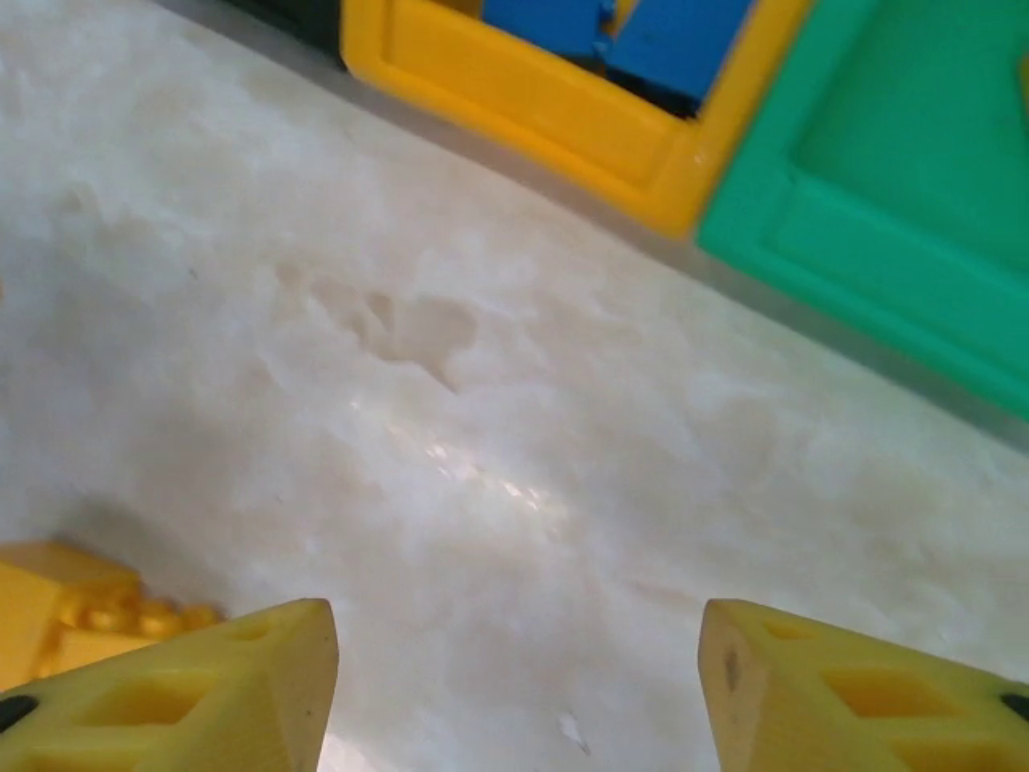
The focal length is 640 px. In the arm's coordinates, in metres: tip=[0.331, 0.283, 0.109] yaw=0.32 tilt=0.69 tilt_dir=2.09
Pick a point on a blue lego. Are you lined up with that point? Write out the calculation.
Blue lego: at (563, 28)
Going straight down, the gripper lands at: (570, 585)
Offset right in the image ~ 0.005 m
Offset up in the image ~ 0.170 m
Image right, in the arm's axes = (cos(yaw), sin(yaw)) = (cos(0.32), sin(0.32)) = (0.949, 0.315)
Image up, in the arm's axes = (-sin(yaw), cos(yaw)) = (-0.315, 0.949)
Move = offset right * image right + offset up * image up = 0.005 * (0.949, 0.315) + 0.170 * (-0.315, 0.949) = (-0.049, 0.163) m
Target = tip + move = (0.331, 0.283) + (-0.049, 0.163) = (0.282, 0.446) m
Distance to move = sqrt((-0.049)**2 + 0.163**2) = 0.170 m
Lined up (within 0.02 m)? 0.170 >= 0.02, so no
